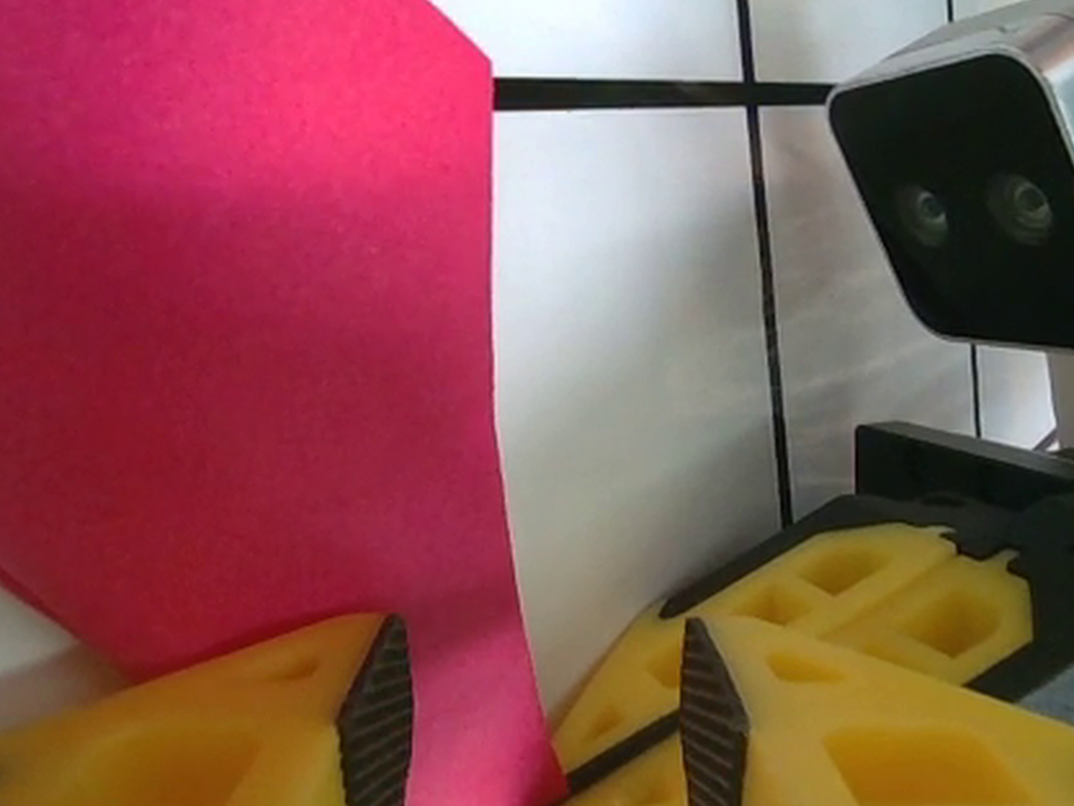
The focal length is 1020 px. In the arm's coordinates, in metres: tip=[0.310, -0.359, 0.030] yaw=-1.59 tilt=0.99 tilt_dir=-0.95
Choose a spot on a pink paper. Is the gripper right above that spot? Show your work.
Pink paper: at (104, 160)
Where the gripper would land: (445, 635)
Gap right in the image ~ -0.036 m
Gap up in the image ~ 0.043 m
Image right, in the arm's axes = (cos(yaw), sin(yaw)) = (cos(-1.59), sin(-1.59)) = (-0.019, -1.000)
Image up, in the arm's axes = (-sin(yaw), cos(yaw)) = (1.000, -0.019)
Move = gap right * image right + gap up * image up = -0.036 * (-0.019, -1.000) + 0.043 * (1.000, -0.019) = (0.044, 0.035) m
New position = tip + move = (0.310, -0.359) + (0.044, 0.035) = (0.354, -0.324) m
Length of the move = sqrt(0.044**2 + 0.035**2) = 0.056 m
Lined up (within 0.02 m)? 0.056 >= 0.02, so no
